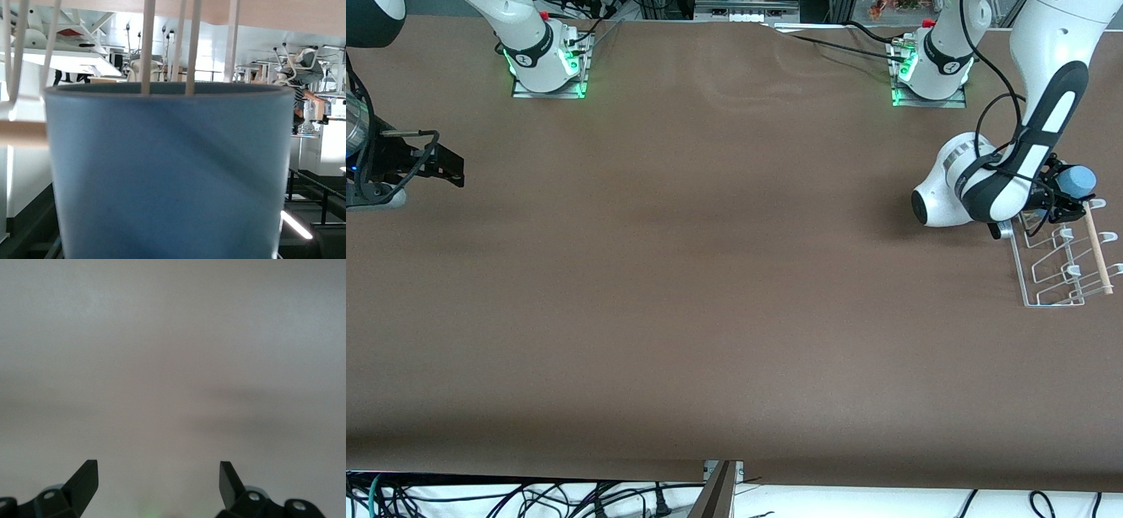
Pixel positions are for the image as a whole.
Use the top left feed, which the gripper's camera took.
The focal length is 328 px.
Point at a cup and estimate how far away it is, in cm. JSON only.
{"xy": [171, 191], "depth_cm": 8.2}
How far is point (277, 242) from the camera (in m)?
0.106
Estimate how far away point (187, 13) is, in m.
0.570
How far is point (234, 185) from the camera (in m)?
0.086
